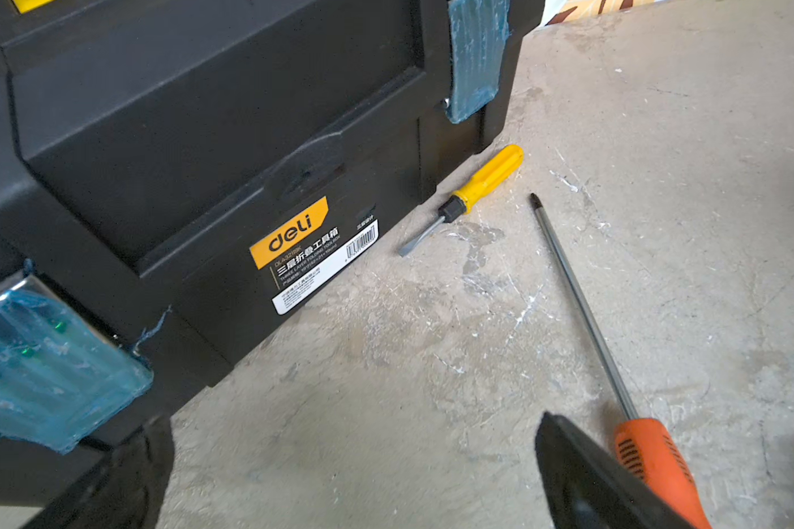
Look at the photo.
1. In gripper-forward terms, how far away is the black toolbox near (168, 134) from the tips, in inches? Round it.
3 inches.
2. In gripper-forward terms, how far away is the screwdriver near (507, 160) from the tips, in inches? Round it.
9 inches.
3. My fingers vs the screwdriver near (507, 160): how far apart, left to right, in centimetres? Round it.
11 centimetres to the right, approximately.
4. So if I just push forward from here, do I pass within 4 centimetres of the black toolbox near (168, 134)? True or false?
False.
